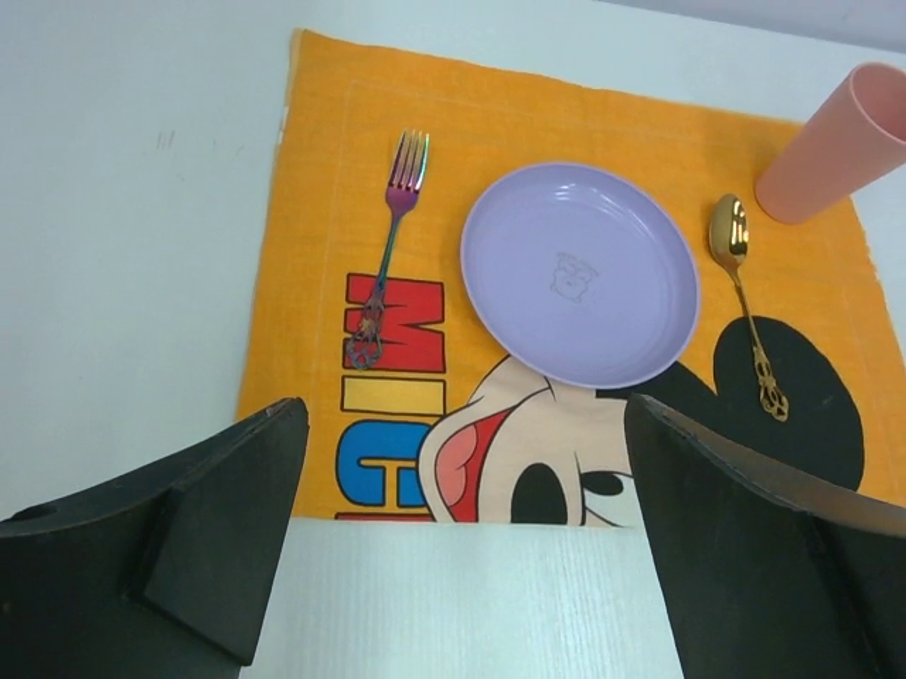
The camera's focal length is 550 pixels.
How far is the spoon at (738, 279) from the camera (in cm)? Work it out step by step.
Physical span ≈ 19.3 cm
Endpoints: (720, 200), (769, 414)
Span in pixels = √((769 − 720)² + (414 − 200)²) = 220 px
Depth = focal length × physical span / span in pixels = 550 × 19.3 / 220 = 48.2 cm
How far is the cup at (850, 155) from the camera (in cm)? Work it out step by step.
Physical span ≈ 7.3 cm
Endpoints: (810, 120), (876, 178)
Span in pixels = √((876 − 810)² + (178 − 120)²) = 88 px
Depth = focal length × physical span / span in pixels = 550 × 7.3 / 88 = 45.6 cm
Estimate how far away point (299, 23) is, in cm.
49.8
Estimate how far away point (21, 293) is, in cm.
36.5
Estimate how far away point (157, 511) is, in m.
0.08
